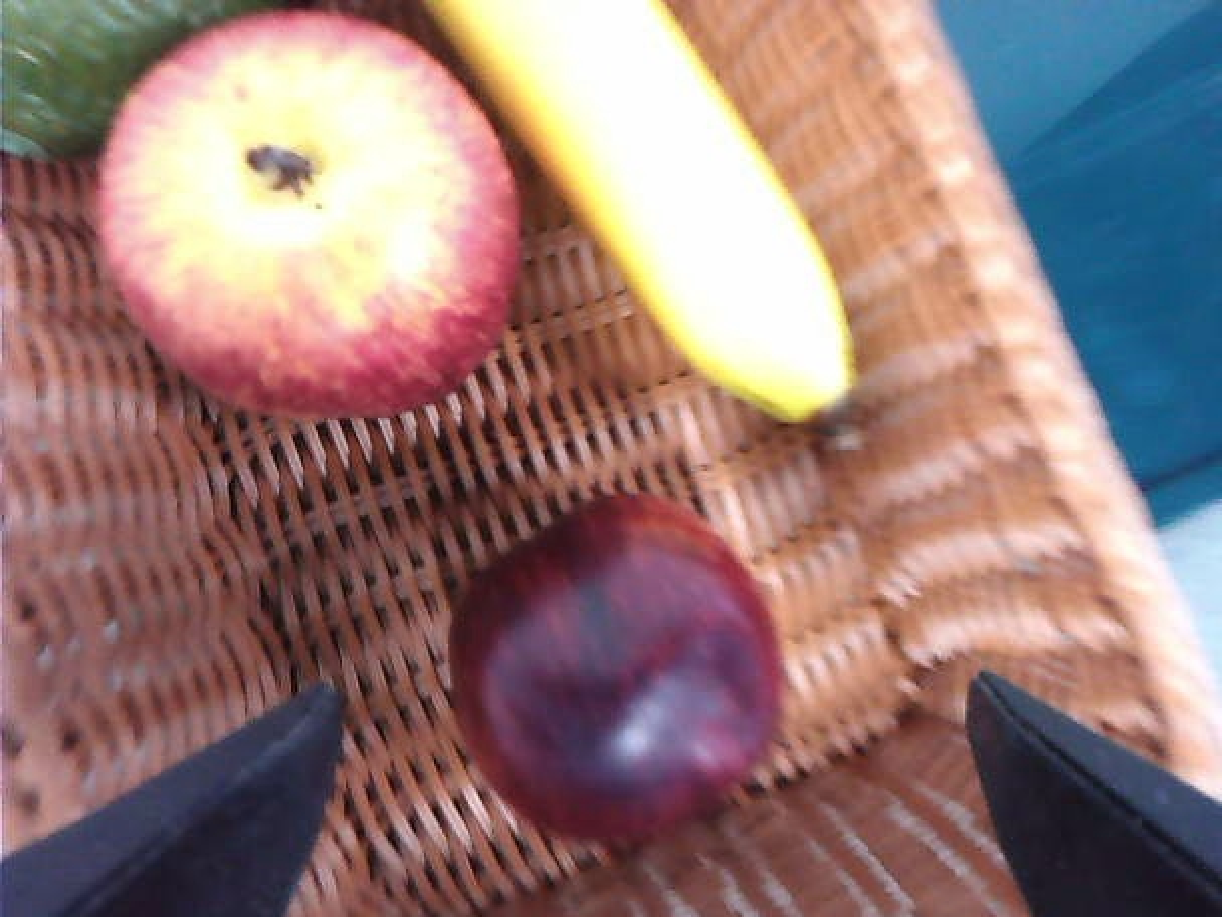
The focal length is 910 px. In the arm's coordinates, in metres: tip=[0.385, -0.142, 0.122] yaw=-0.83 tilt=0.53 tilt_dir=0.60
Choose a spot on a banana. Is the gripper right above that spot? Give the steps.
Banana: pixel (644, 192)
Spot straight below the gripper: (653, 693)
Offset right in the image ≈ 0.000 m
Offset up in the image ≈ 0.093 m
Image right, in the arm's axes = (cos(yaw), sin(yaw)) = (cos(-0.83), sin(-0.83)) = (0.675, -0.738)
Image up, in the arm's axes = (-sin(yaw), cos(yaw)) = (0.738, 0.675)
Move = offset right * image right + offset up * image up = 0.000 * (0.675, -0.738) + 0.093 * (0.738, 0.675) = (0.069, 0.063) m
New position = tip + move = (0.385, -0.142) + (0.069, 0.063) = (0.454, -0.079) m
Distance to move = sqrt(0.069^2 + 0.063^2) = 0.093 m
Lined up (within 0.02 m)? 0.093 >= 0.02, so no
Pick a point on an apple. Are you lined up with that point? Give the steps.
Apple: pixel (306, 208)
Spot straight below the gripper: (653, 693)
Offset right in the image ≈ -0.054 m
Offset up in the image ≈ 0.075 m
Image right, in the arm's axes = (cos(yaw), sin(yaw)) = (cos(-0.83), sin(-0.83)) = (0.675, -0.738)
Image up, in the arm's axes = (-sin(yaw), cos(yaw)) = (0.738, 0.675)
Move = offset right * image right + offset up * image up = -0.054 * (0.675, -0.738) + 0.075 * (0.738, 0.675) = (0.019, 0.090) m
New position = tip + move = (0.385, -0.142) + (0.019, 0.090) = (0.404, -0.052) m
Distance to move = sqrt(0.019^2 + 0.090^2) = 0.092 m
Lined up (within 0.02 m)? 0.092 >= 0.02, so no
